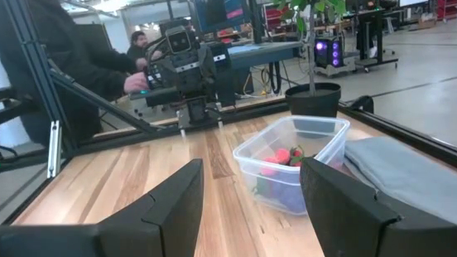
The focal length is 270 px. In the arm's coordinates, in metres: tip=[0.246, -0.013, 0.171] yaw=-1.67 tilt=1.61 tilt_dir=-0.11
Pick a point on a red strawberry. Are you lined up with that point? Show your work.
Red strawberry: at (281, 153)
Where the gripper would land if lowered straight down: below the image
Gap right in the image ≈ 0.062 m
Gap up in the image ≈ 0.314 m
Image right, in the arm's axes = (cos(yaw), sin(yaw)) = (cos(-1.67), sin(-1.67)) = (-0.099, -0.995)
Image up, in the arm's axes = (-sin(yaw), cos(yaw)) = (0.995, -0.099)
Move = gap right × image right + gap up × image up = 0.062 × (-0.099, -0.995) + 0.314 × (0.995, -0.099) = (0.306, -0.093) m
Target = tip + move = (0.246, -0.013) + (0.306, -0.093) = (0.552, -0.106) m
Distance to move = √(0.306² + (-0.093)²) = 0.320 m
Lined up (within 0.02 m)? 0.320 ≥ 0.02, so no
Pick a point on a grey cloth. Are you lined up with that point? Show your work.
Grey cloth: at (416, 181)
Where the gripper would land if lowered straight down: below the image
Gap right in the image ≈ 0.231 m
Gap up in the image ≈ 0.226 m
Image right, in the arm's axes = (cos(yaw), sin(yaw)) = (cos(-1.67), sin(-1.67)) = (-0.099, -0.995)
Image up, in the arm's axes = (-sin(yaw), cos(yaw)) = (0.995, -0.099)
Move = gap right × image right + gap up × image up = 0.231 × (-0.099, -0.995) + 0.226 × (0.995, -0.099) = (0.202, -0.252) m
Target = tip + move = (0.246, -0.013) + (0.202, -0.252) = (0.448, -0.265) m
Distance to move = √(0.202² + (-0.252)²) = 0.323 m
Lined up (within 0.02 m)? 0.323 ≥ 0.02, so no
